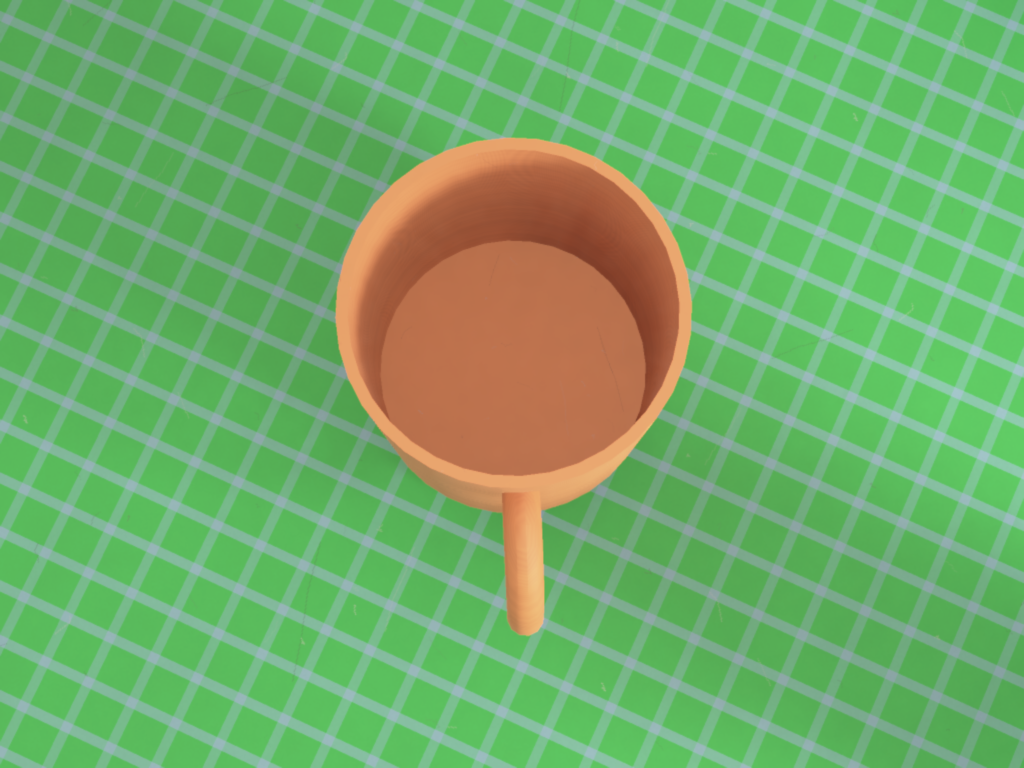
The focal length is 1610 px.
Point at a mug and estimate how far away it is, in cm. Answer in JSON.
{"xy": [514, 331], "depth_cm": 50.5}
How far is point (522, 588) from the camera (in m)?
0.410
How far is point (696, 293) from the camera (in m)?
0.510
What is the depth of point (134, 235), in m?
0.513
